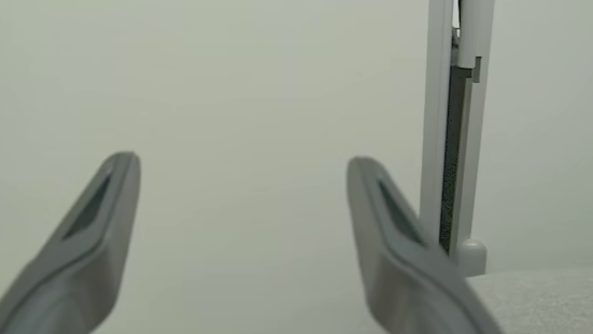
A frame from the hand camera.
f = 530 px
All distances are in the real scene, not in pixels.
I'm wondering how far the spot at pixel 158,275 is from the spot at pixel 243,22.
15.4 inches
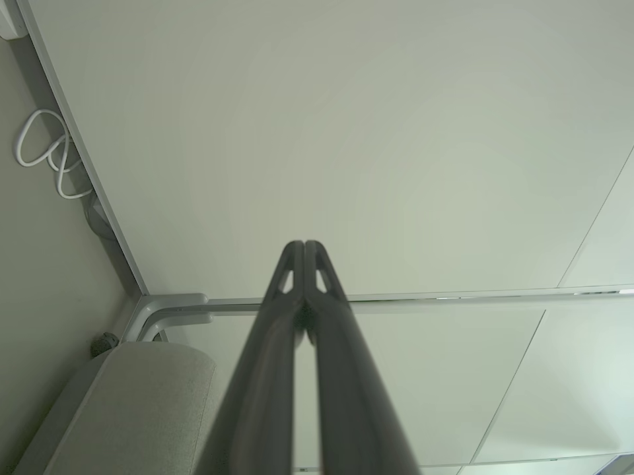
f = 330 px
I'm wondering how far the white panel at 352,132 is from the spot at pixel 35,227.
26.4 inches
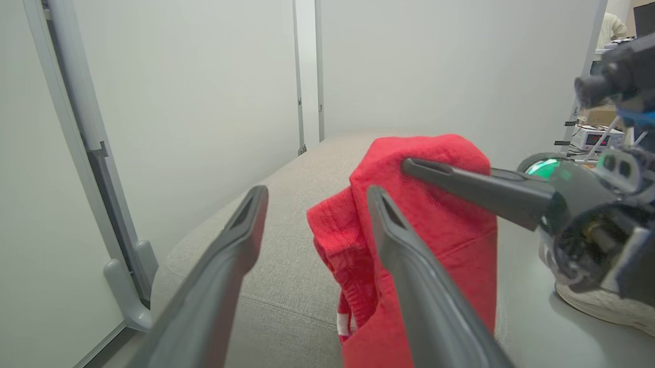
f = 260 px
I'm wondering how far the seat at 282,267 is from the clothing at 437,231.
10.5 inches
